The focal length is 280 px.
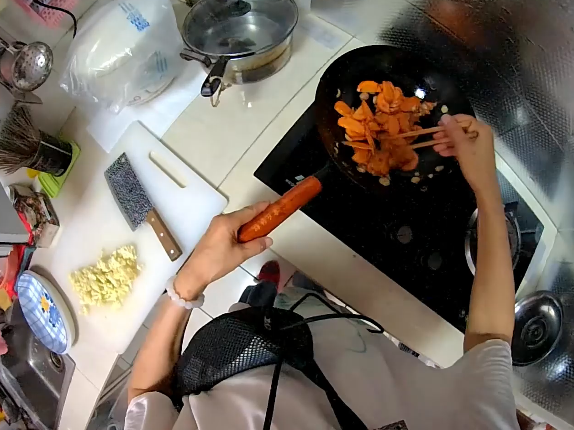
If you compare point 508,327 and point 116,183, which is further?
point 116,183

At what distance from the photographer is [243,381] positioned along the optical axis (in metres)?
0.27

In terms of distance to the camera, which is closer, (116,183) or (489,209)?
(489,209)

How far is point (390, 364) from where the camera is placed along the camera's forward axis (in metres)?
0.30

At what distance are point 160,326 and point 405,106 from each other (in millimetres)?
582

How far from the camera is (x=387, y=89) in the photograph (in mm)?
514

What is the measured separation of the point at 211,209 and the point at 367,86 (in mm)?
411

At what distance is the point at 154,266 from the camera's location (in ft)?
1.79

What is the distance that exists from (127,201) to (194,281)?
0.36 meters

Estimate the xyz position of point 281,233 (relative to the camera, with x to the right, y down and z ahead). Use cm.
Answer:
(-1.1, 3.7, 56.1)

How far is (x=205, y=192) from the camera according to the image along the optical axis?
573 millimetres

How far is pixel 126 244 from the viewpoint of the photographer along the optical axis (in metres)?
0.56

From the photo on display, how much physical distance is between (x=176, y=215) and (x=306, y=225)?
0.27 m

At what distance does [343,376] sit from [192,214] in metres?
0.43

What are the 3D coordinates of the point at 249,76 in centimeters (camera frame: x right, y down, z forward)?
(-9.6, -33.8, 61.9)

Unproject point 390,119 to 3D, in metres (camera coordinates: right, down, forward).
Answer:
(0.205, -0.196, 0.516)

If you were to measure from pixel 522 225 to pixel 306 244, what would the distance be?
611mm

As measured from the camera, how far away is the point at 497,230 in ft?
0.93

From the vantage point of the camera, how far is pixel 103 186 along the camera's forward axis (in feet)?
1.88

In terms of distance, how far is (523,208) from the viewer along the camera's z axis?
0.58 metres
